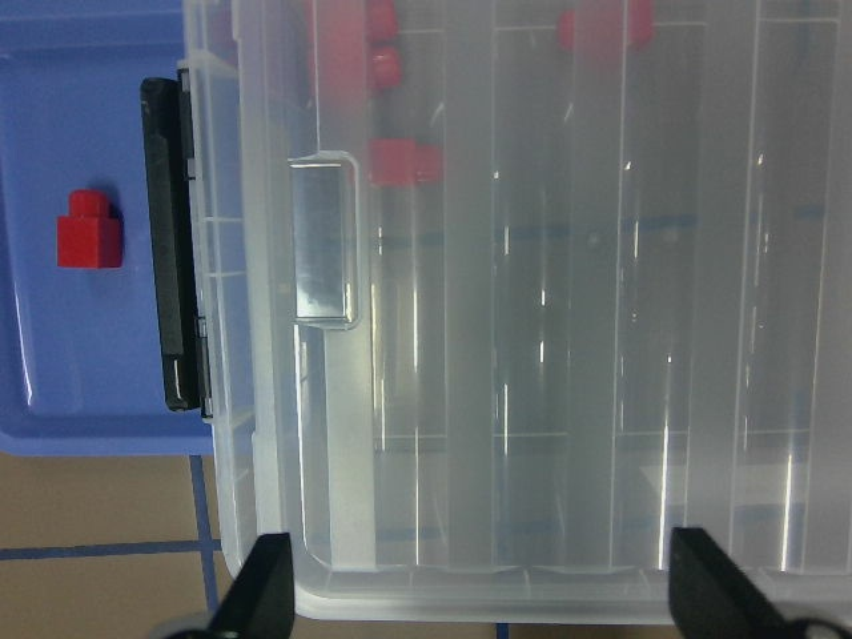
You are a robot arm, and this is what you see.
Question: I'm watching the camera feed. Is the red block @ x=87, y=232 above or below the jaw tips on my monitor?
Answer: Above.

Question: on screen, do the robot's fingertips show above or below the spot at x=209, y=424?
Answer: Below.

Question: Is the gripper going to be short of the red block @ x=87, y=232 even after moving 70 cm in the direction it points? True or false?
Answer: False.

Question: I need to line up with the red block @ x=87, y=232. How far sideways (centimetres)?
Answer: Left: 26.4 cm.

